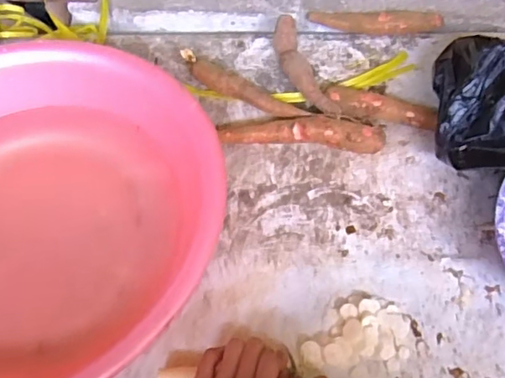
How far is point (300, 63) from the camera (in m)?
0.736
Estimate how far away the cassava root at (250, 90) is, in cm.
73.6
